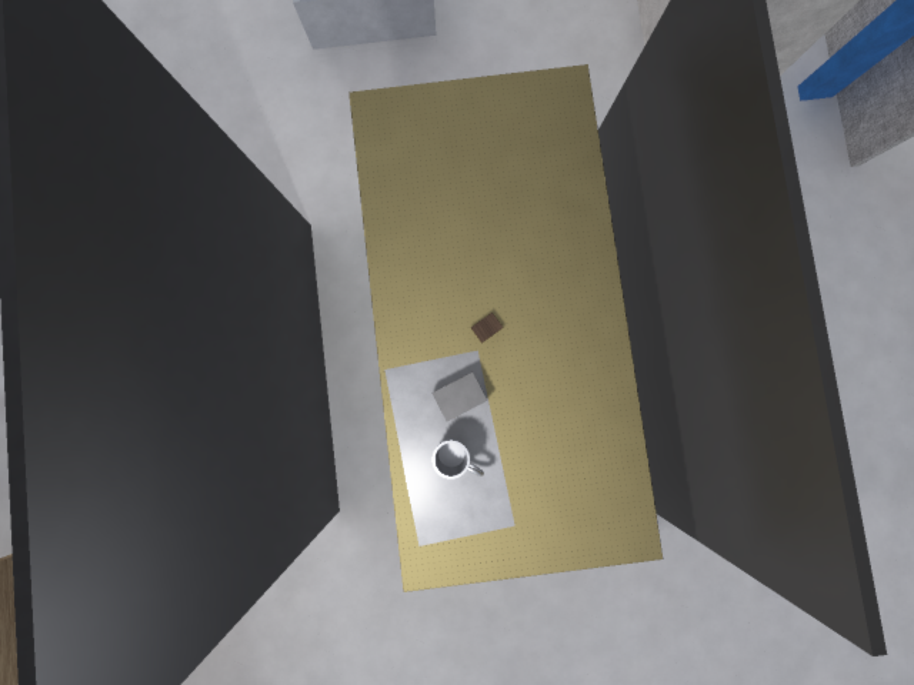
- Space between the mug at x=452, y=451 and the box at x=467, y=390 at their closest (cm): 3.6 centimetres
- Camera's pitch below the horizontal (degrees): 85 deg
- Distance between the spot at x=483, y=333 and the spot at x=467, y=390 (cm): 13.1 centimetres
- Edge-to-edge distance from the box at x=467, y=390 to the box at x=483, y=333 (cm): 6.6 centimetres
